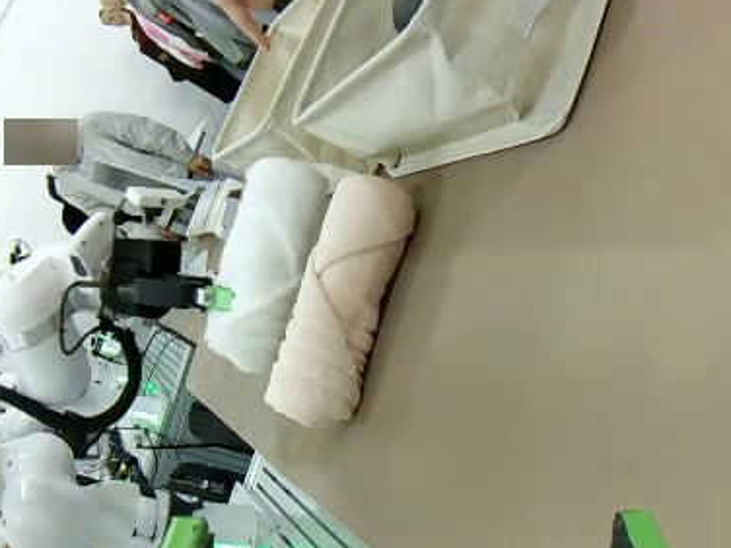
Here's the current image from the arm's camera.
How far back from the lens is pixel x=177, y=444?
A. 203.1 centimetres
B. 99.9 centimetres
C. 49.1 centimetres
A.
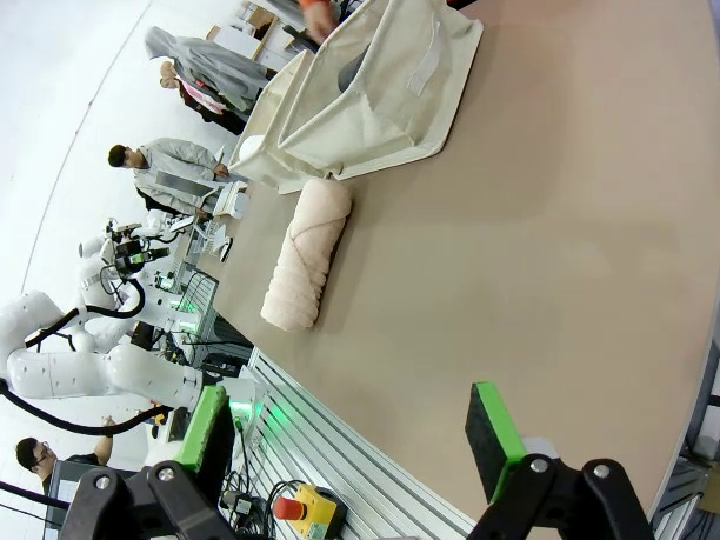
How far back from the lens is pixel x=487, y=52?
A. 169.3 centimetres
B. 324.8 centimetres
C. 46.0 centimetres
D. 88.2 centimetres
C.
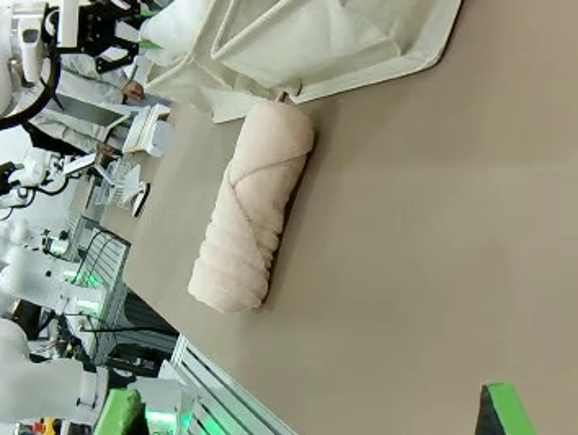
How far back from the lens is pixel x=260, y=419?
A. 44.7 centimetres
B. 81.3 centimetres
B.
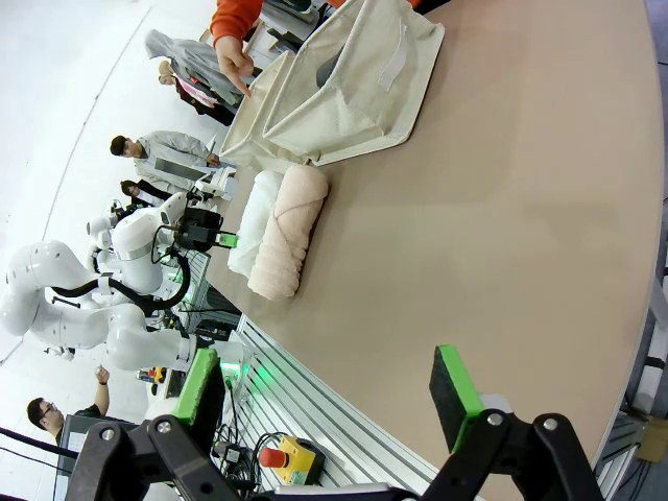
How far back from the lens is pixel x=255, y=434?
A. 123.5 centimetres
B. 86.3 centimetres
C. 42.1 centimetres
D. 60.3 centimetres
B.
